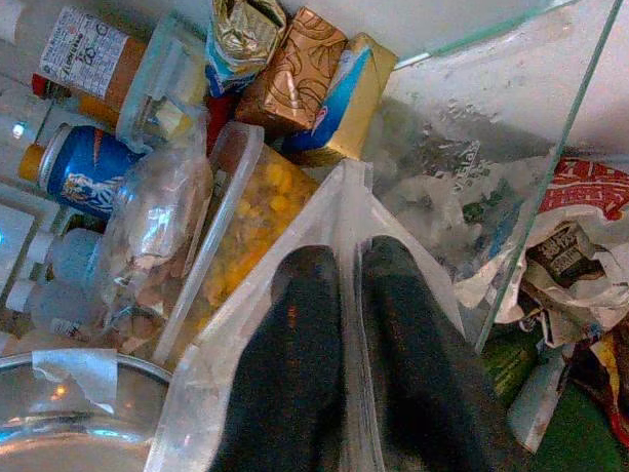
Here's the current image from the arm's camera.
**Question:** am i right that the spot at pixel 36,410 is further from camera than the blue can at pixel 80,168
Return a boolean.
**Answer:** False

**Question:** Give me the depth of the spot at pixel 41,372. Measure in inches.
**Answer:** Around 8.0in.

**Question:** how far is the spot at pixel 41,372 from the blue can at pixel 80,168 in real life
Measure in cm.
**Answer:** Around 17.8cm.

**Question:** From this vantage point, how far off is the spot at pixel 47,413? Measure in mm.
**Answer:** Around 202mm.

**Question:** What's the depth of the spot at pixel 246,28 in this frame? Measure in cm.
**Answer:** Around 24.5cm.

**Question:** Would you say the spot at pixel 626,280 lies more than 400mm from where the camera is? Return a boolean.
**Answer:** False

